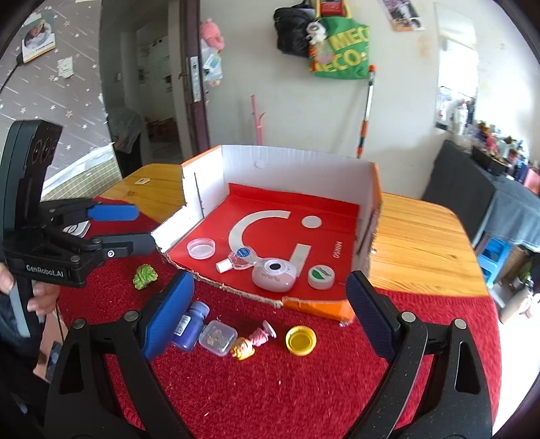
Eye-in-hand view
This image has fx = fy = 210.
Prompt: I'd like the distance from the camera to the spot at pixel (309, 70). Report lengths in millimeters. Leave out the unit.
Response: 968

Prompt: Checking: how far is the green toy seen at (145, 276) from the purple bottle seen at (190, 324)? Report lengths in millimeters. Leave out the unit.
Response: 108

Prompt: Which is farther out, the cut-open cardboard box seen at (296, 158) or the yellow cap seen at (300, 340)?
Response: cut-open cardboard box

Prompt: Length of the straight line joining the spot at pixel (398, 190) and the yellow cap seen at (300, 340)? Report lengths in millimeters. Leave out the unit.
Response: 1378

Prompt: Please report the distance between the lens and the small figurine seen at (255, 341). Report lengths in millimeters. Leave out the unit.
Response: 180

